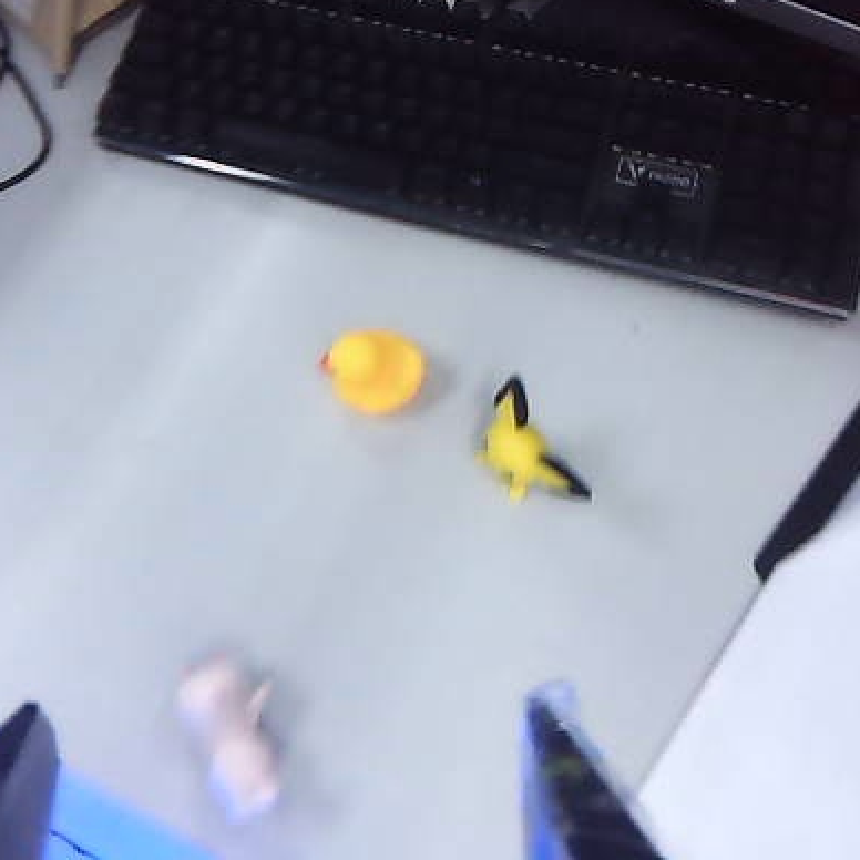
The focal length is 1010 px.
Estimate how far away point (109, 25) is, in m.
0.645
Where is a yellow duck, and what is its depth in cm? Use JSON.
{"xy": [375, 366], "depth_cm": 51.1}
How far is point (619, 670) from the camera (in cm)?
47.9
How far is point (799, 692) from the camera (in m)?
0.472
